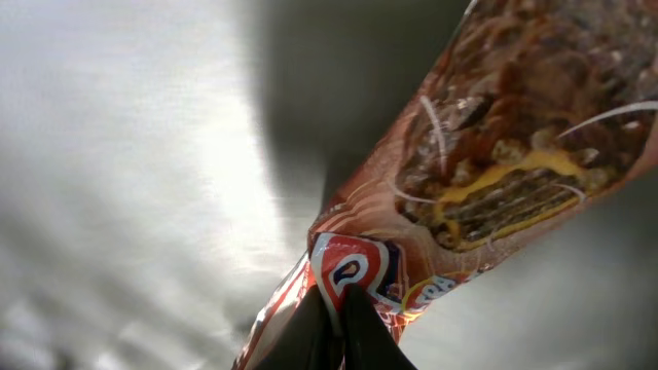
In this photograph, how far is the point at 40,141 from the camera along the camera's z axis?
9.2cm

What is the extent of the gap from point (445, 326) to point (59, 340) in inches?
5.97

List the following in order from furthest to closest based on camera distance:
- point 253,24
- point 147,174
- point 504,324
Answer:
point 504,324 → point 147,174 → point 253,24

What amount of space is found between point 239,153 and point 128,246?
0.175 ft

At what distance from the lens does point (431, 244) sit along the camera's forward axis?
88 millimetres

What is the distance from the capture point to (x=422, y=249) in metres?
0.088

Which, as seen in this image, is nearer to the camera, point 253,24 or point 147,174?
point 253,24

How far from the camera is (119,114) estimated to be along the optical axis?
86 millimetres

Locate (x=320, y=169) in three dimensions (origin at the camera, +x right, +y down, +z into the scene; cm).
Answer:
(-0.3, -0.4, 8.6)

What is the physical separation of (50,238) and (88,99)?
5.5 cm

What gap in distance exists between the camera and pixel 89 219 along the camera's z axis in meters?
0.103

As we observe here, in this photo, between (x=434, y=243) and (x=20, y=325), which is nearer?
(x=434, y=243)

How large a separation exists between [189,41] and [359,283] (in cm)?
7.3

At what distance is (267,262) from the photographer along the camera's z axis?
0.338 feet

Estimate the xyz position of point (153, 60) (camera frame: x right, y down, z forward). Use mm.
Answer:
(-42, -30, 78)

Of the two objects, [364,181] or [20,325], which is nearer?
[364,181]

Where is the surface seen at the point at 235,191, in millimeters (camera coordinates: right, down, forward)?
(-26, 2, 92)

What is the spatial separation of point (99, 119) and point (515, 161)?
0.106m

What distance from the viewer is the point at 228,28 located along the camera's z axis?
73 millimetres

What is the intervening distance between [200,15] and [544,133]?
0.267ft

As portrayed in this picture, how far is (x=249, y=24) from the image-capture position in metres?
0.073

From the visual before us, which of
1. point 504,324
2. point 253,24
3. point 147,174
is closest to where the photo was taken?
point 253,24

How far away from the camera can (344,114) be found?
7.9 cm
